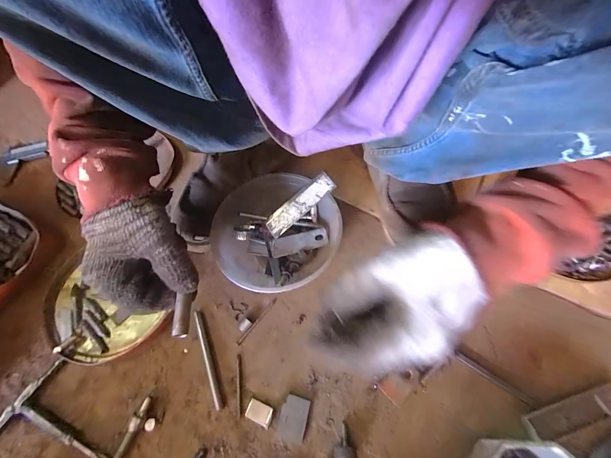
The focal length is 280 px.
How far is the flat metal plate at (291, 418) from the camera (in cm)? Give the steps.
Edge pixels: (298, 396), (286, 443)
Actual span: about 5.7 cm
Apparent span = sqrt((298 - 286)^2 + (443 - 396)^2) = 49 px
Distance = focal length * actual span / apparent span = 280 * 5.7 / 49 = 32.6 cm
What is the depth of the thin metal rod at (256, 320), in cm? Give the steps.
Edge pixels: (275, 297), (237, 344)
Actual span: about 8.4 cm
Apparent span = sqrt((275 - 237)^2 + (344 - 297)^2) = 60 px
Distance = focal length * actual span / apparent span = 280 * 8.4 / 60 = 39.2 cm
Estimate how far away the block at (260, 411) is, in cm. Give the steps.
Edge pixels: (247, 407), (271, 419)
Actual span: about 3.3 cm
Apparent span = sqrt((271 - 247)^2 + (419 - 407)^2) = 27 px
Distance = focal length * actual span / apparent span = 280 * 3.3 / 27 = 34.2 cm
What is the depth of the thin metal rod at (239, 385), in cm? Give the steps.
Edge pixels: (239, 353), (239, 418)
Actual span: about 8.0 cm
Apparent span = 418 - 353 = 65 px
Distance = focal length * actual span / apparent span = 280 * 8.0 / 65 = 34.5 cm
